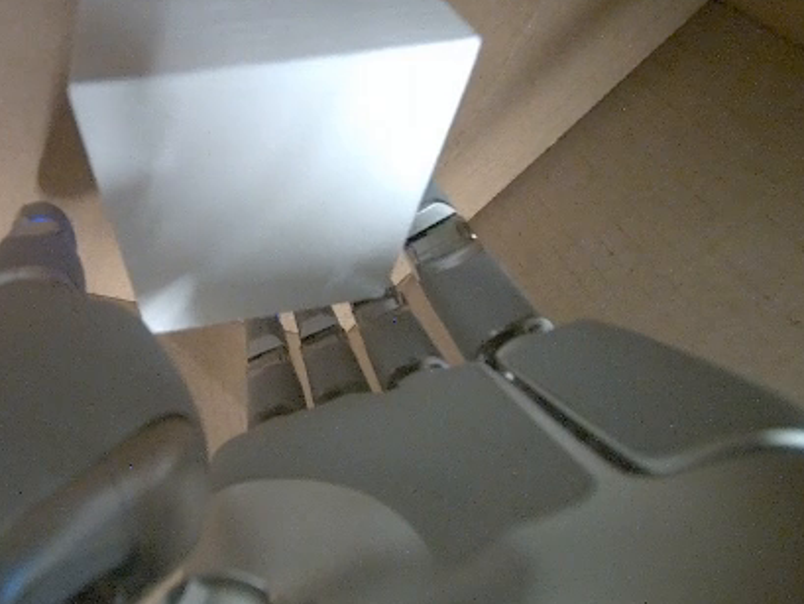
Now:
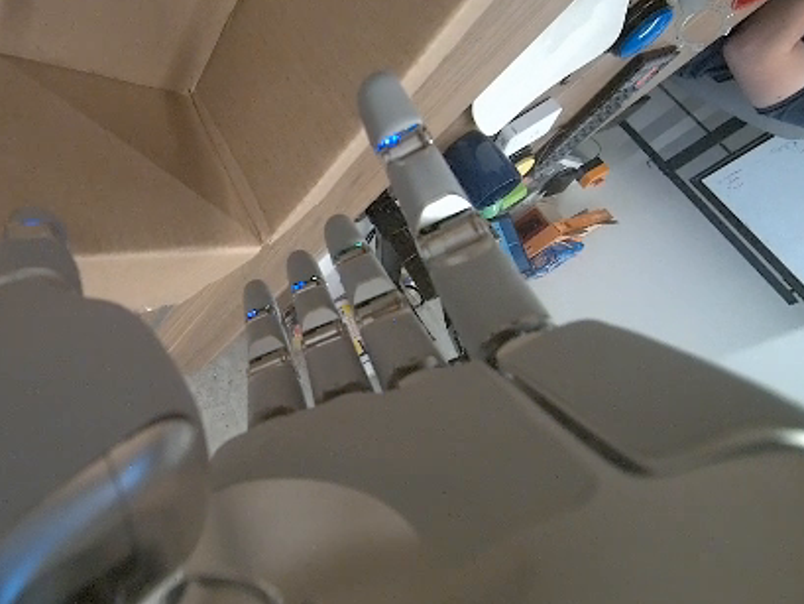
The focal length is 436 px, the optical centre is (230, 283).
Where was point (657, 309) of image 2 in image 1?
out of view
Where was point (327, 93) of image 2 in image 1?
hidden
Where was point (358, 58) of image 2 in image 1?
hidden
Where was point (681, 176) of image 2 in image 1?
out of view
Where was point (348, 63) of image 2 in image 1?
hidden
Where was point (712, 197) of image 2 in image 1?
out of view
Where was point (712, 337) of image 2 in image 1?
out of view
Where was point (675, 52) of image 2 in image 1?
out of view
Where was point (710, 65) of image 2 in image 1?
out of view
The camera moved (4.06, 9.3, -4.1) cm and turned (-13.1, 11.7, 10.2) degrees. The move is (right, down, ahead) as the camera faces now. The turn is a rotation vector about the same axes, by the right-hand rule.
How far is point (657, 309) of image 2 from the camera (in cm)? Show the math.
Match in image 1: out of view, so can't triangulate
Estimated depth: about 169.4 cm
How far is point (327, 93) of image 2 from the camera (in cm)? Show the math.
Match in image 1: hidden, so can't triangulate
Estimated depth: about 24.2 cm
